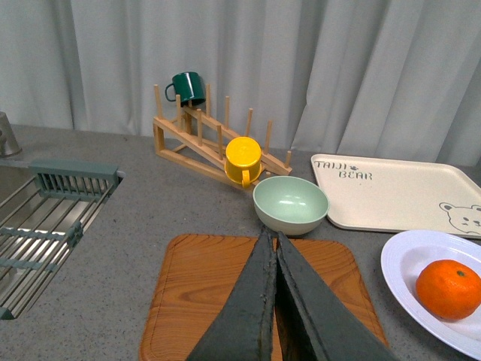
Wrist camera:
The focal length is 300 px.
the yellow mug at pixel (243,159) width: 67 millimeters
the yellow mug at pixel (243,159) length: 98 millimeters
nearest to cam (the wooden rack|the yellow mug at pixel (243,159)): the yellow mug
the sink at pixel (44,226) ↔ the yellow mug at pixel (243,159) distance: 433 millimeters
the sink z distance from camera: 612 millimeters
